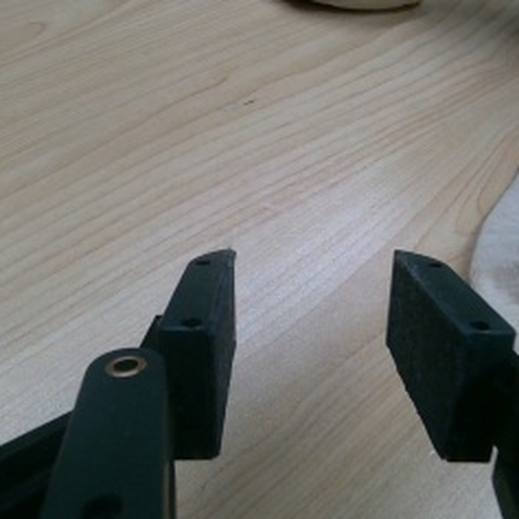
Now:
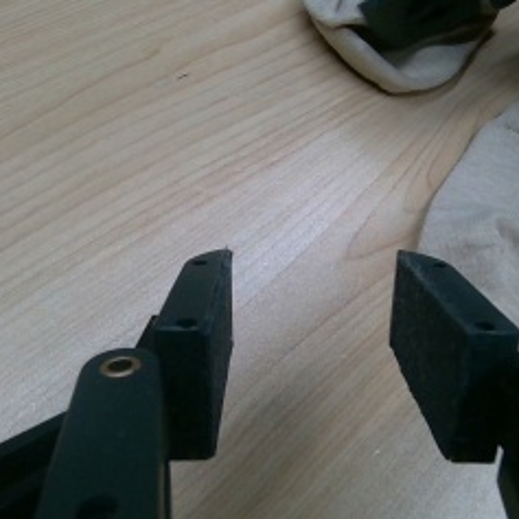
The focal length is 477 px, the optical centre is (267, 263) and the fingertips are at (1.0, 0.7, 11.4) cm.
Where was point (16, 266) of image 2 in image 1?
[103, 266]
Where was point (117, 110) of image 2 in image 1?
[190, 131]
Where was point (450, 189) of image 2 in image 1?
[499, 214]
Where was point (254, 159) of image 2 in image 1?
[316, 179]
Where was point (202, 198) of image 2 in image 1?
[269, 213]
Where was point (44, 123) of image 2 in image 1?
[126, 140]
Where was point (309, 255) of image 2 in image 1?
[368, 269]
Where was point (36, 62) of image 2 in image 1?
[117, 85]
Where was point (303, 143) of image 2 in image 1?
[360, 167]
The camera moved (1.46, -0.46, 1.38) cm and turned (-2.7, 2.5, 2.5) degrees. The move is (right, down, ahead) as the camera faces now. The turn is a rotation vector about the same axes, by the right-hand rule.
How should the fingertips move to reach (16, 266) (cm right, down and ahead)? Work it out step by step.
Same point in image 1: (103, 266)
Lens distortion: small
Corrected for the turn = (103, 266) rotated by (2.7, -2.5, -2.5) degrees = (79, 251)
Parallax in x = 79 - 16 = 63 px
Pixels from centre = 79 - 267 = -188 px
Depth = (focal length × move right - pixels from centre × move ahead) / parallax = (477 × 1.46 - (-188) × 1.38) / 63 = (696.42 - (-259.44)) / 63 = 955.86 / 63 = 15.2 cm
Right of the camera = (x - centre x) × depth / focal length = (16 - 267) × 15.2 / 477 = -8.0 cm
Down from the camera = (y - centre y) × depth / focal length = (266 - 263) × 15.2 / 477 = 0.1 cm
Offset = (right, down, depth) - fingertips = (-8.0, 0.1, 15.2) - (1.0, 0.7, 11.4) = (-9.0, -0.6, 3.8) cm
If I closed now, would that point be between the fingertips? no
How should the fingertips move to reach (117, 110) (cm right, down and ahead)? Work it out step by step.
Same point in image 1: (190, 131)
Lens distortion: small
Corrected for the turn = (190, 131) rotated by (2.7, -2.5, -2.5) degrees = (161, 109)
Parallax in x = 161 - 117 = 44 px
Pixels from centre = 161 - 267 = -106 px
Depth = (focal length × move right - pixels from centre × move ahead) / parallax = (477 × 1.46 - (-106) × 1.38) / 44 = (696.42 - (-146.28)) / 44 = 842.7 / 44 = 19.2 cm
Right of the camera = (x - centre x) × depth / focal length = (117 - 267) × 19.2 / 477 = -6.0 cm
Down from the camera = (y - centre y) × depth / focal length = (110 - 263) × 19.2 / 477 = -6.2 cm
Offset = (right, down, depth) - fingertips = (-6.0, -6.2, 19.2) - (1.0, 0.7, 11.4) = (-7.0, -6.9, 7.8) cm
If I closed now, would that point be between the fingertips? no
